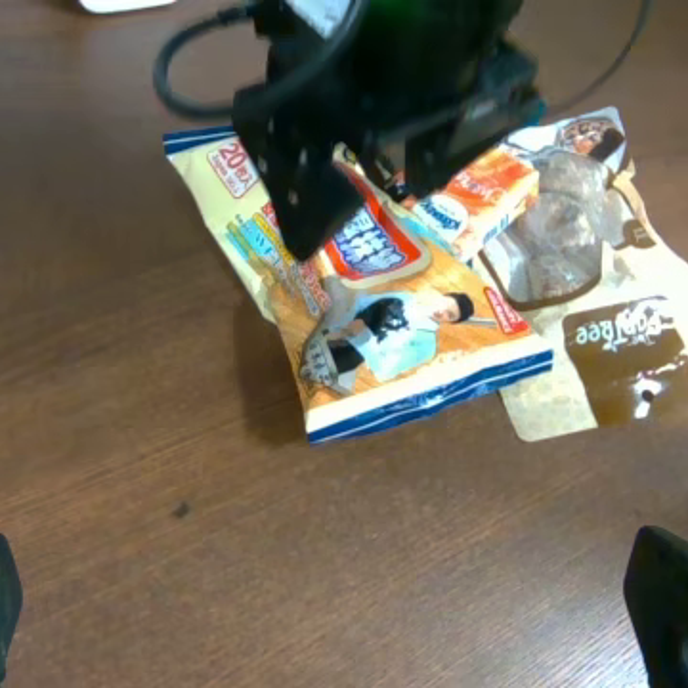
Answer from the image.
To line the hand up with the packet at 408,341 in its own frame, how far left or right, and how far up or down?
right: 41mm; down: 63mm
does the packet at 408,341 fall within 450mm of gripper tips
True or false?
true
